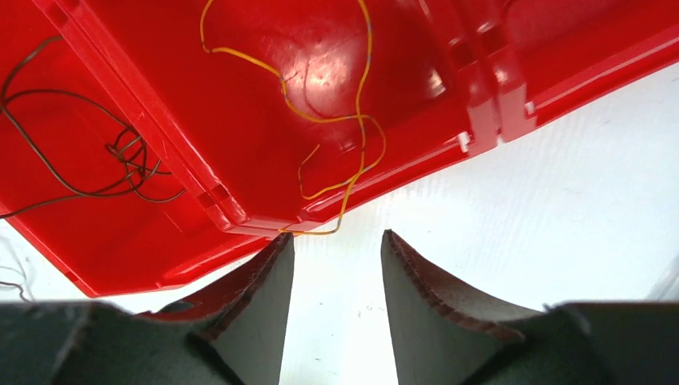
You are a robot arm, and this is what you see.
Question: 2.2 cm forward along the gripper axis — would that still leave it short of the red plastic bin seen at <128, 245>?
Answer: Yes

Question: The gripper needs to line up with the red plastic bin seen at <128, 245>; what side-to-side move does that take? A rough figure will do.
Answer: Left 14 cm

